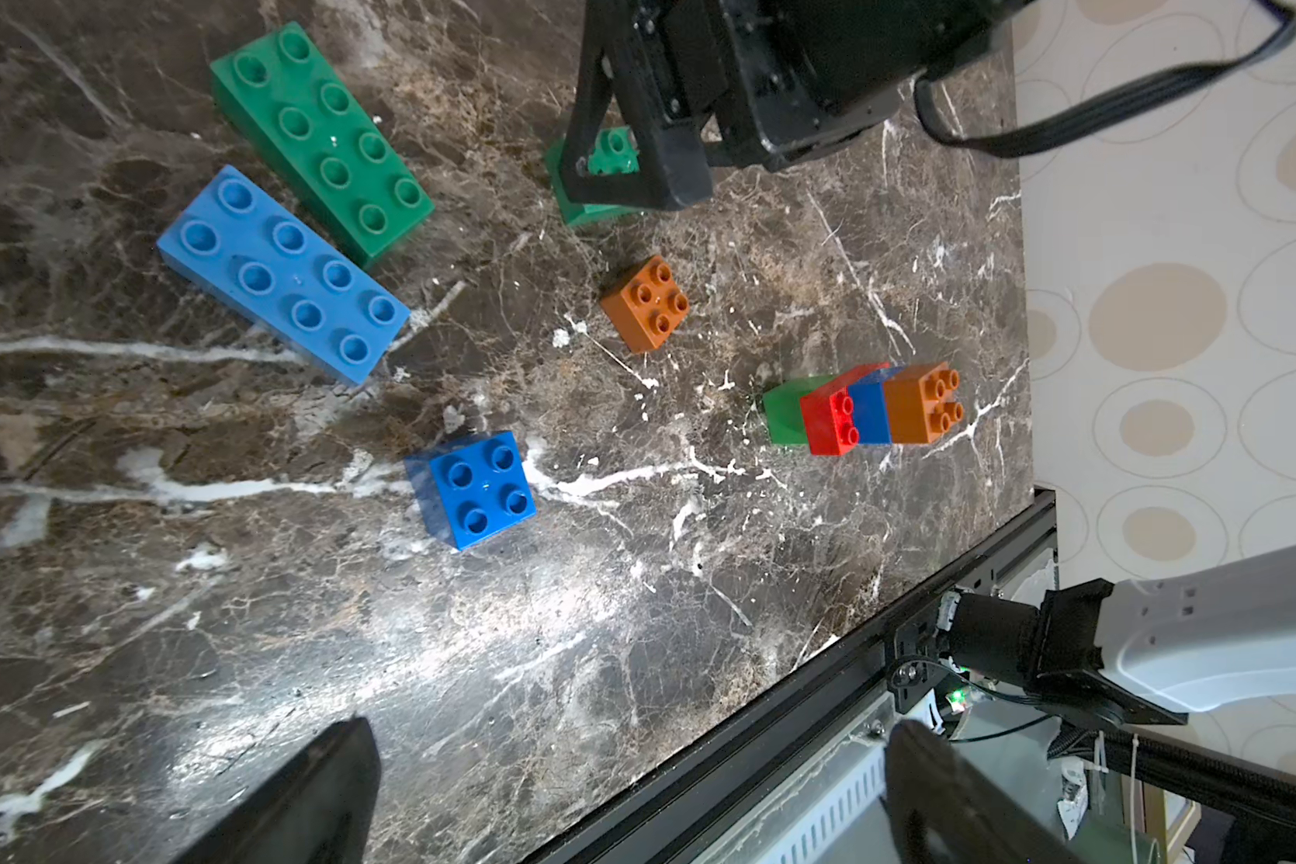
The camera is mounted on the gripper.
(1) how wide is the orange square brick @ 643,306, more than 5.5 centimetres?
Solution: no
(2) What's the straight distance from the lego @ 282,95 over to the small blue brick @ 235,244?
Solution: 4.8 centimetres
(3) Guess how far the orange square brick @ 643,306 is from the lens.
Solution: 25.1 centimetres
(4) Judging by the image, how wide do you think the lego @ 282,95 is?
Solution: 3.4 centimetres
